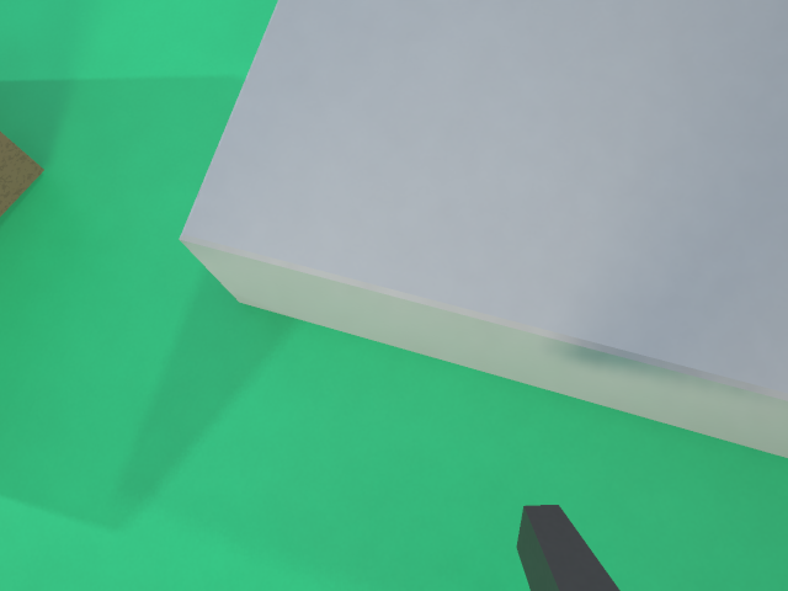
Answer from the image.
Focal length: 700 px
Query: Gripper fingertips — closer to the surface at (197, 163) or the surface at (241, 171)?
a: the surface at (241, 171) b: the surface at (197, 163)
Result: a
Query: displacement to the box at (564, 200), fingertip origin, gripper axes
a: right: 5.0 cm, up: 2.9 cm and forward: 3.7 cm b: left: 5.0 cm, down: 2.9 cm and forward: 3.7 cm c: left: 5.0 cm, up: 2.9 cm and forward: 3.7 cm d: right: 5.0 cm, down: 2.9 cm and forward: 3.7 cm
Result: a
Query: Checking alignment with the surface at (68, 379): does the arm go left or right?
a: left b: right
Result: a
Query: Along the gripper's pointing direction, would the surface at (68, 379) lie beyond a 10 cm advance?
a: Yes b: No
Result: b
